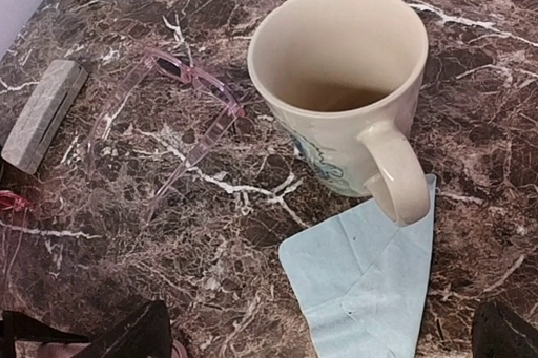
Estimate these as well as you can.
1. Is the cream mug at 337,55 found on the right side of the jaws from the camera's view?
yep
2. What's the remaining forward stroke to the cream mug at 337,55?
The cream mug at 337,55 is 17.0 cm ahead.
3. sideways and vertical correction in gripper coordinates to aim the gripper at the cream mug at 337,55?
Shift 1.0 cm right and 4.1 cm up.
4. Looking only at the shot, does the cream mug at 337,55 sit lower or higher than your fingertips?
The cream mug at 337,55 is higher in the shot.
